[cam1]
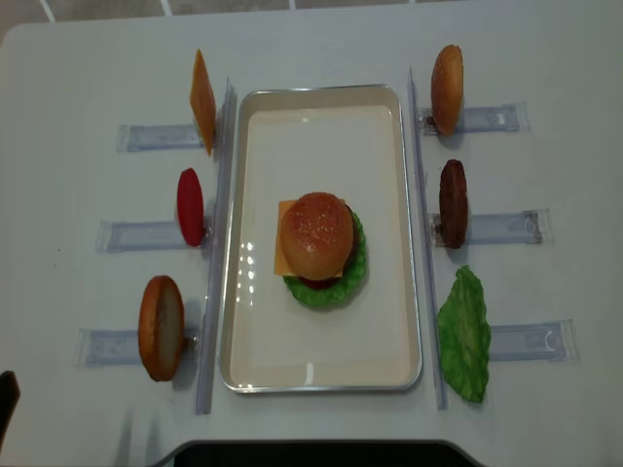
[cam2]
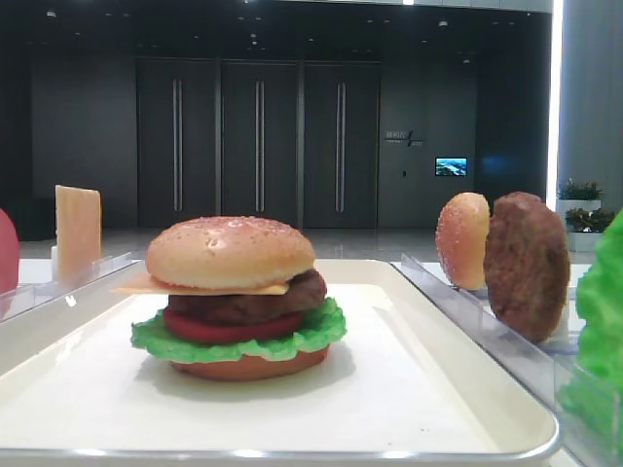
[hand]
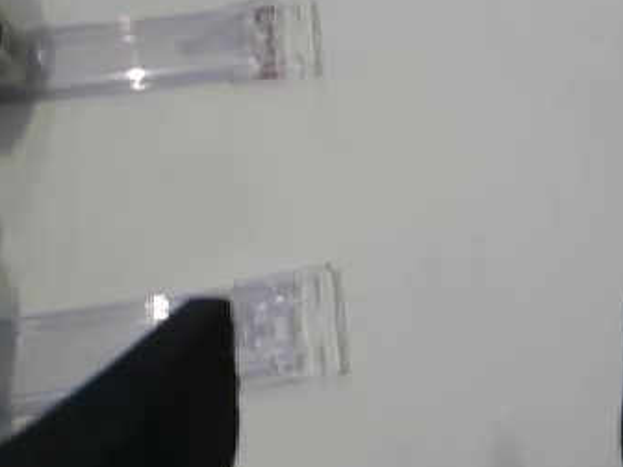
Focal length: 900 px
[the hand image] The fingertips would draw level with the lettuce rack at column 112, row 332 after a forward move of 6.8 inches.
